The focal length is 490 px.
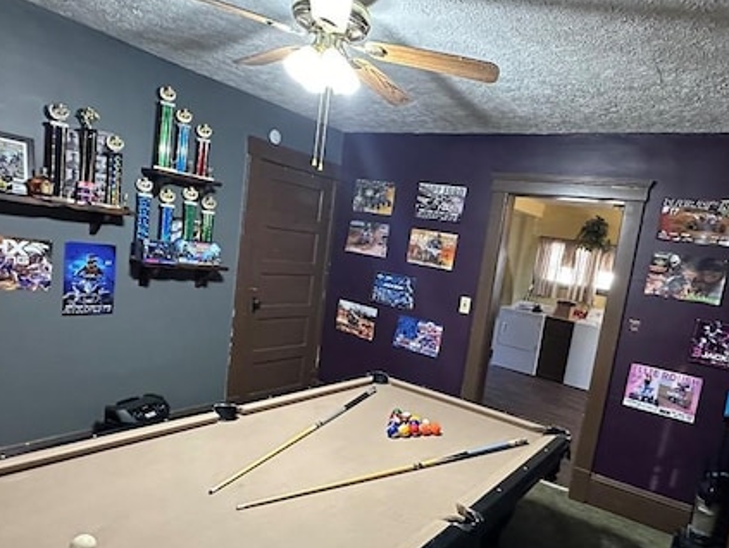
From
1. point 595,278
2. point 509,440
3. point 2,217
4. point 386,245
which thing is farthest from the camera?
point 595,278

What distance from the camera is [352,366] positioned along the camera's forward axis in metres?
4.20

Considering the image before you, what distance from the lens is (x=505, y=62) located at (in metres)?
2.24

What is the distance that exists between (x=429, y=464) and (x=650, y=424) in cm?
185

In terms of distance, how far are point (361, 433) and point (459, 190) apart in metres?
2.22

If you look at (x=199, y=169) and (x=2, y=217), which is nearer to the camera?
(x=2, y=217)

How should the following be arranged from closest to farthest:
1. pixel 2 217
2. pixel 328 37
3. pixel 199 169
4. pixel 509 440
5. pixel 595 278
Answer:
pixel 328 37, pixel 509 440, pixel 2 217, pixel 199 169, pixel 595 278

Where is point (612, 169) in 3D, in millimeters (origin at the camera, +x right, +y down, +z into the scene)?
(1601, -663, 3043)

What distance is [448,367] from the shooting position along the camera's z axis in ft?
12.1

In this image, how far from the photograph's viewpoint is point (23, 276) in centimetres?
271

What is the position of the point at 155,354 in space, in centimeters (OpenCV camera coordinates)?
(-133, 54, 332)

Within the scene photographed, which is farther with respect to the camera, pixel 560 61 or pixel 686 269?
pixel 686 269

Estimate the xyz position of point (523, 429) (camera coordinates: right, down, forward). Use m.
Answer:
(0.77, 0.76, 2.24)

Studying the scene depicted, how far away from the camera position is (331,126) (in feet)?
13.6

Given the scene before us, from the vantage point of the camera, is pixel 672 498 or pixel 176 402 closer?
pixel 672 498

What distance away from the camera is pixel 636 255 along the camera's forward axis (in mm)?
2921

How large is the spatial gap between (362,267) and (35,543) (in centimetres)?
316

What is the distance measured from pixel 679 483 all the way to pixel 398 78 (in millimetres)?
2873

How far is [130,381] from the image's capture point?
3.21 meters

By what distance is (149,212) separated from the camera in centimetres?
316

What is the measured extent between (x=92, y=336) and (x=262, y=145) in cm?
167

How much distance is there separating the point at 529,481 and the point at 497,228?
212 cm

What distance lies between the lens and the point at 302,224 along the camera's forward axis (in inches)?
160
